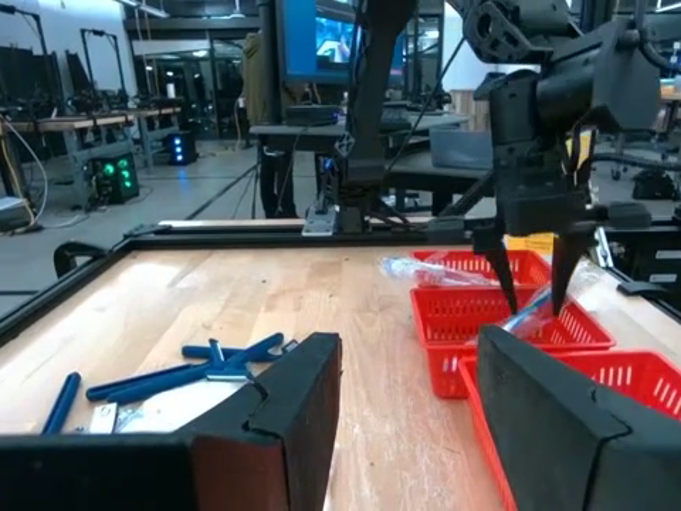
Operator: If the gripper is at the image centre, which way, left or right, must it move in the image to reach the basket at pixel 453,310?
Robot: Right.
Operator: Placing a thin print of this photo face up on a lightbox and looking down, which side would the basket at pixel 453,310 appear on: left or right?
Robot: Right.
